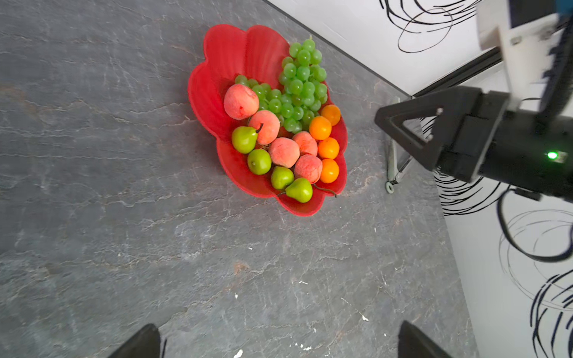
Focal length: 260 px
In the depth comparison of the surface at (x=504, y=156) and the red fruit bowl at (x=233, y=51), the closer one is the surface at (x=504, y=156).
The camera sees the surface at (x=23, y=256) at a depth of 19 centimeters.
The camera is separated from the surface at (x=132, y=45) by 29 centimeters.
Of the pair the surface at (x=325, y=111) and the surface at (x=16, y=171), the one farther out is the surface at (x=325, y=111).
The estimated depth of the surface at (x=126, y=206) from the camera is 24 centimeters.
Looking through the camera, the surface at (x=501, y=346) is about 62 centimeters away.
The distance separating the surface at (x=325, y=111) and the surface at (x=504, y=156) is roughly 24 centimeters.
